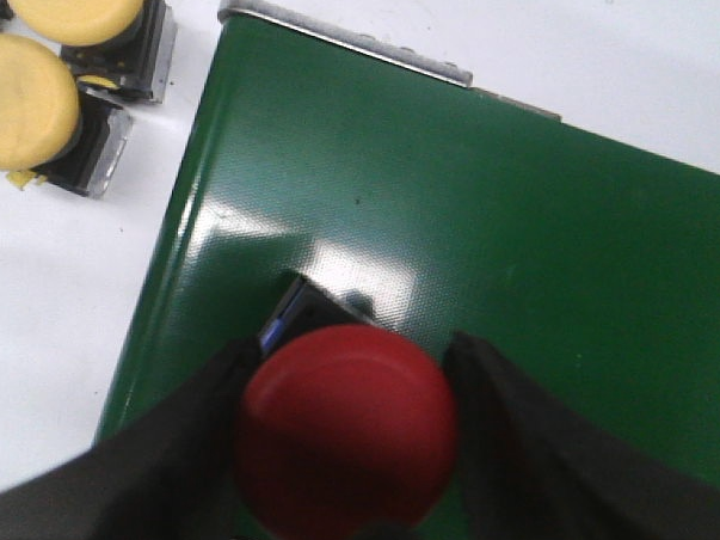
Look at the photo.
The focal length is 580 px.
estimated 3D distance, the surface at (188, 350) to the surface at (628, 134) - 8 inches
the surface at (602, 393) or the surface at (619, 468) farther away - the surface at (602, 393)
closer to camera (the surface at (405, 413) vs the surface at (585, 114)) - the surface at (405, 413)
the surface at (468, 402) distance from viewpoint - 4 inches
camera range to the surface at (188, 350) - 7 inches
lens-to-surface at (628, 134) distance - 10 inches
